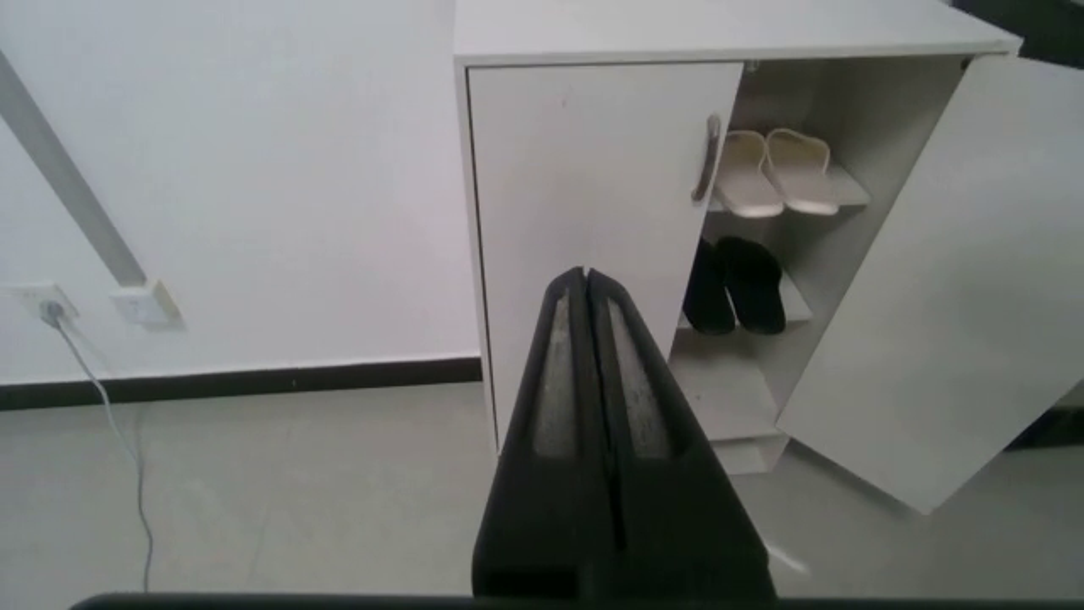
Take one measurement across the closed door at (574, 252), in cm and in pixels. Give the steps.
Physical span ≈ 28.1 cm
Edges: (476, 257), (694, 248)
Span in pixels = √((694 - 476)² + (257 - 248)²) = 218 px
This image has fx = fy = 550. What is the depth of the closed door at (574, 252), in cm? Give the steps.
Distance = focal length × physical span / span in pixels = 550 × 28.1 / 218 = 70.9 cm
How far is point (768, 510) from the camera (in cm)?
115.3
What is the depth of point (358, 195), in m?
0.973
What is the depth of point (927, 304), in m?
0.763
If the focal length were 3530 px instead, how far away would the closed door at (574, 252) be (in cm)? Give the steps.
Distance = focal length × physical span / span in pixels = 3530 × 28.1 / 218 = 455.0 cm
